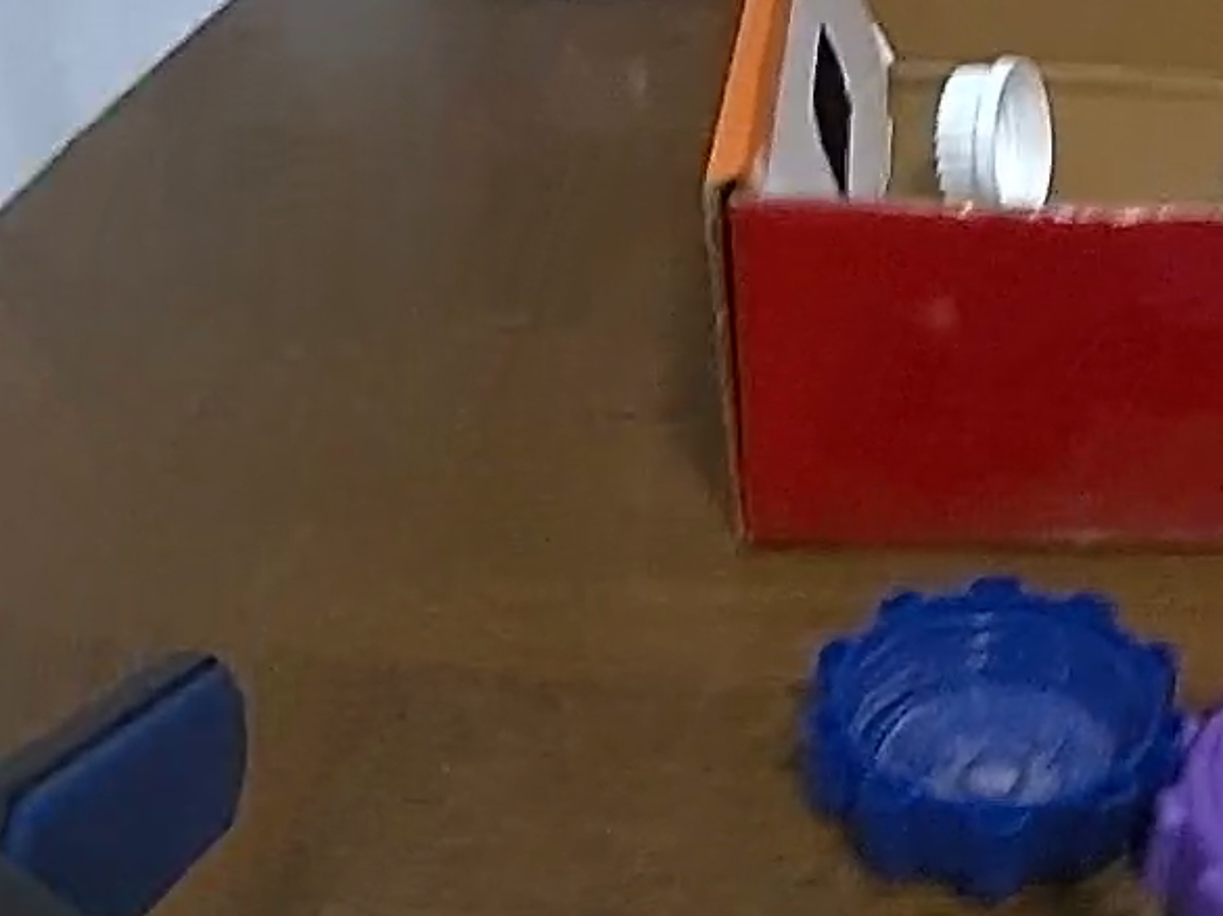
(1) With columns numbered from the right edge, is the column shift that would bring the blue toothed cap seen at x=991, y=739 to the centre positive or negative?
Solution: positive
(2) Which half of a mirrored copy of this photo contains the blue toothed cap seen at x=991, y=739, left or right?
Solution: left
